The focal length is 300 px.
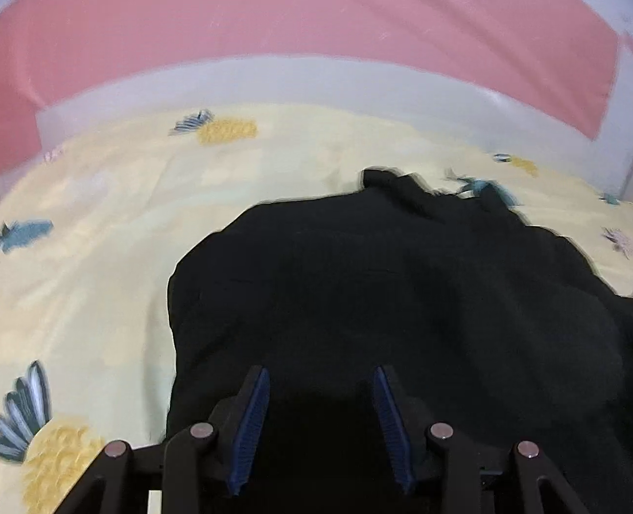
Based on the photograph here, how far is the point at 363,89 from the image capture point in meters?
0.609

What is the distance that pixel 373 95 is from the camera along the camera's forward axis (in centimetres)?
62.0

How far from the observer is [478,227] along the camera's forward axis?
0.294 meters

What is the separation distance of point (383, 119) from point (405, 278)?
579 millimetres

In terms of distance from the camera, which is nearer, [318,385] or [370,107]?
[318,385]

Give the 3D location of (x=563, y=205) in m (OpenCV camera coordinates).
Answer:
(0.604, -0.151, 0.558)

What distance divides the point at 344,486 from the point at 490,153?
2.630 ft

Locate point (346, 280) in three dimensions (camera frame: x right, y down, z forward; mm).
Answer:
(19, 15, 190)

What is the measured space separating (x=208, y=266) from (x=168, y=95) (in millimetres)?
584

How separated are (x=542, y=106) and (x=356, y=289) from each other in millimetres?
901

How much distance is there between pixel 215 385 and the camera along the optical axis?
0.138 m

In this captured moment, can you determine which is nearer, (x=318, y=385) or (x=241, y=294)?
(x=318, y=385)

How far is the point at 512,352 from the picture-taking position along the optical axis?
15.3cm

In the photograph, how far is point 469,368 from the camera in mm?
147

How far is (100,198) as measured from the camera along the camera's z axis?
1.162 ft

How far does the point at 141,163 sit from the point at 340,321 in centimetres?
44.9

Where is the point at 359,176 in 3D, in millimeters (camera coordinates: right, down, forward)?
(63, -123, 445)

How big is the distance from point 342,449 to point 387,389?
5.0cm

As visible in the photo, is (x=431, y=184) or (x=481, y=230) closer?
(x=481, y=230)

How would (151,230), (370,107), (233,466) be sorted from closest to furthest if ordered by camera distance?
(233,466) → (151,230) → (370,107)

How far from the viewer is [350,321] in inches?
6.75

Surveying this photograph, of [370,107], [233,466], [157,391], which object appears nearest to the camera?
[233,466]

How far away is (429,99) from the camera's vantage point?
2.057 feet
